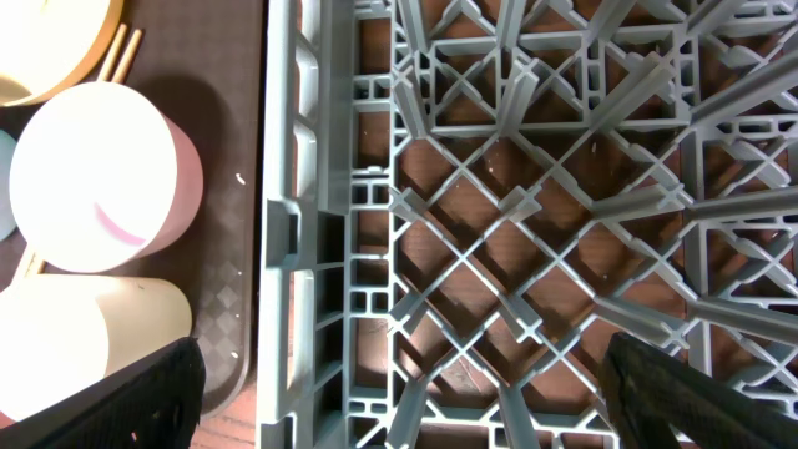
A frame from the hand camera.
Is 3.4 inches of forward travel enough to carry the fingertips beyond the point where they line up with the white bowl located at column 87, row 173? (Y/N)
N

Is the pale cup located at column 74, row 339 within 5 inches of the gripper's fingertips in a straight line? (Y/N)
N

For moving the white bowl located at column 87, row 173 to the pale cup located at column 74, row 339, state the direction in the image: up or down.
Down

